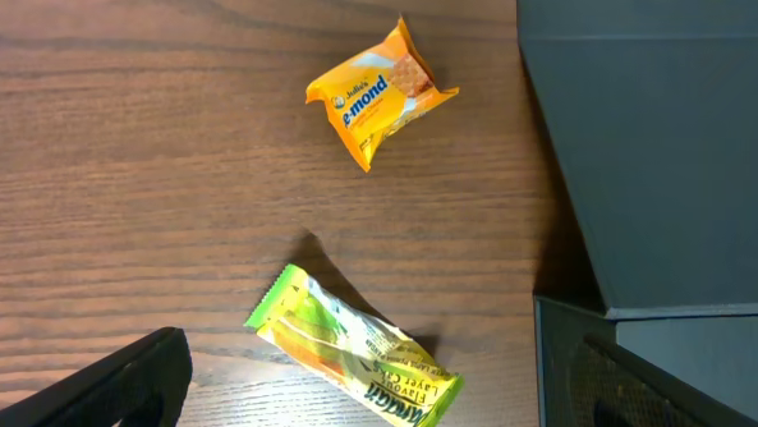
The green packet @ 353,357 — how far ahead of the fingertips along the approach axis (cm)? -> 10.1
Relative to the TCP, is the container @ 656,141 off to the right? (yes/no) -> Yes.
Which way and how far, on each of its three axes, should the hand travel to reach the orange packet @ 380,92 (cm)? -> right 0.2; up 2.5; forward 17.1
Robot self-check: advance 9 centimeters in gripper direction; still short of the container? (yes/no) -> Yes.
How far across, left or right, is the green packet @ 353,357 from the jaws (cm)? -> left 1.3
